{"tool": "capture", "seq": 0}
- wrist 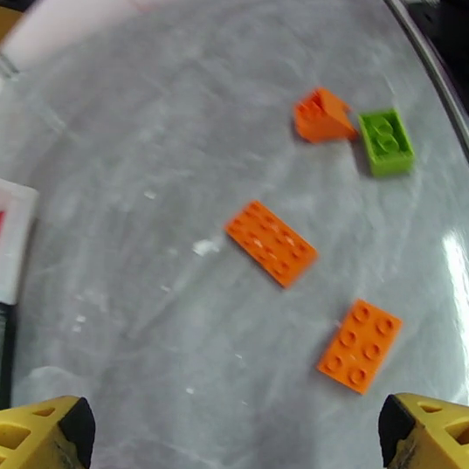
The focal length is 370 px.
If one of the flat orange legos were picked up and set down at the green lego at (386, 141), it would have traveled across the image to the right.
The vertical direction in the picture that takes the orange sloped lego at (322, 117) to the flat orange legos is down.
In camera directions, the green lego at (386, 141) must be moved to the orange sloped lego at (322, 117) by 4 cm to the left, 2 cm up and 2 cm forward.
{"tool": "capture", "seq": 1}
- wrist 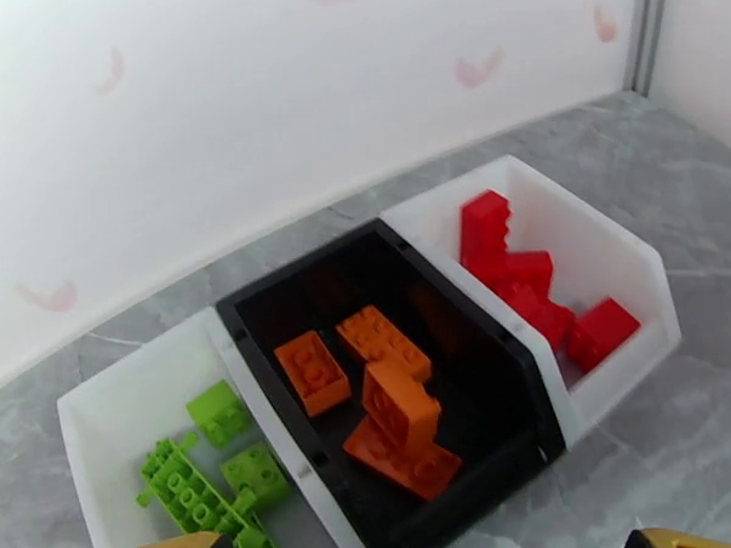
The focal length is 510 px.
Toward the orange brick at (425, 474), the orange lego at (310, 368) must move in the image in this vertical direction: down.
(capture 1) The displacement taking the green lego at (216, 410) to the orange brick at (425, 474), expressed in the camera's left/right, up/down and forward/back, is 13 cm to the right, 3 cm down and 1 cm back.
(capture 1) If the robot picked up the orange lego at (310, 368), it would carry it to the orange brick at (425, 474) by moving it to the right in the frame.
